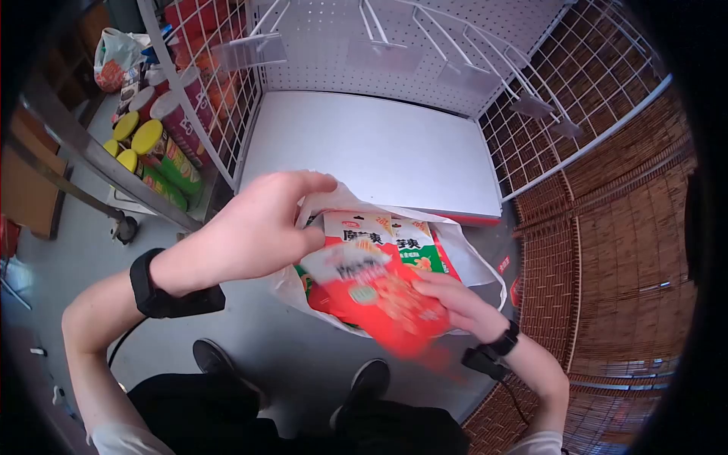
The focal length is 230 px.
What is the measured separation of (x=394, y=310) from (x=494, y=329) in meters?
0.17

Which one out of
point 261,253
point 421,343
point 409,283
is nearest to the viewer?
point 261,253

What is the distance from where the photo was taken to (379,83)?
1.851 feet

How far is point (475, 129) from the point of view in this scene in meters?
0.67

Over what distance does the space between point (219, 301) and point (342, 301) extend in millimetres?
161

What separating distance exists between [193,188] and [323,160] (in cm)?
31.5

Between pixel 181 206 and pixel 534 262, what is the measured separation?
104.0 cm

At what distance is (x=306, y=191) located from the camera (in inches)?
7.05

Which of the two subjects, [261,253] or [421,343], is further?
[421,343]

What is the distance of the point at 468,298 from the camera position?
0.982 ft

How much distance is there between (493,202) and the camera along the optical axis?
0.57 m

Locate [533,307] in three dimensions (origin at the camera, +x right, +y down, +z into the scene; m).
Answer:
(0.621, 0.269, 0.566)

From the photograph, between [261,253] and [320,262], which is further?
[320,262]

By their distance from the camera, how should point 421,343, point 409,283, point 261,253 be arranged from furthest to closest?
1. point 409,283
2. point 421,343
3. point 261,253

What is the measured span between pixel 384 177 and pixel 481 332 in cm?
39.7

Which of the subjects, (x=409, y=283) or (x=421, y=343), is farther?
(x=409, y=283)

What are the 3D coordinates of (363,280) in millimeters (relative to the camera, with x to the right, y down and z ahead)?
(20, 76, 331)

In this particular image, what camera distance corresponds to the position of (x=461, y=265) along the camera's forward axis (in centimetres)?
48.4

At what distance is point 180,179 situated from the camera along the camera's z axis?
0.39 metres

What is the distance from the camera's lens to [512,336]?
256 mm

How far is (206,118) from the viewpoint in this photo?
1.307 feet

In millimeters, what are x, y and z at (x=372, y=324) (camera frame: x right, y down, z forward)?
(27, 113, 255)

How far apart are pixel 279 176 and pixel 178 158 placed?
347 millimetres
